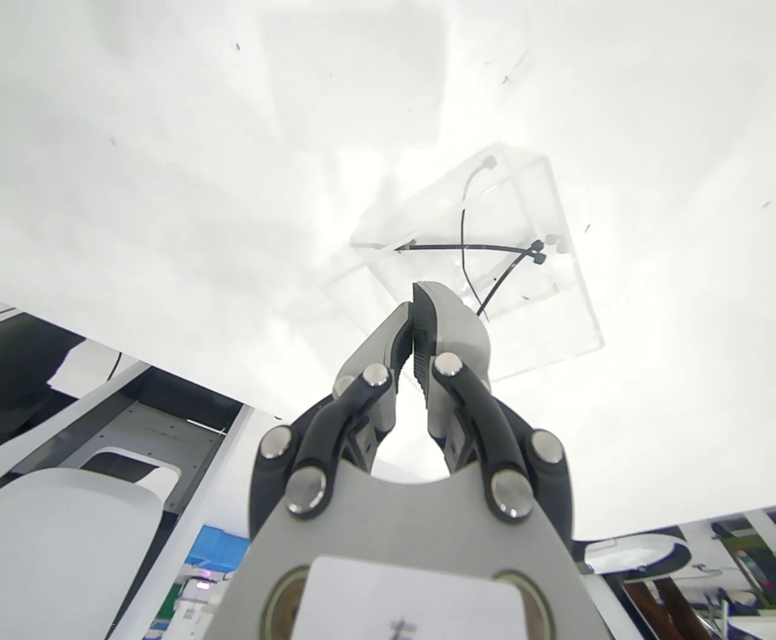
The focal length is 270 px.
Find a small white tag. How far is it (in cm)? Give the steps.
Pixel: (351, 599)
Edge pixels: (302, 597), (521, 597)
Span in pixels = 521 - 302 = 219 px
Actual span: about 3.7 cm
Depth = focal length * actual span / span in pixels = 270 * 3.7 / 219 = 4.6 cm
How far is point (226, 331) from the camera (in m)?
0.186
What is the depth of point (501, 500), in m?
0.055
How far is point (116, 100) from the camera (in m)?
0.111
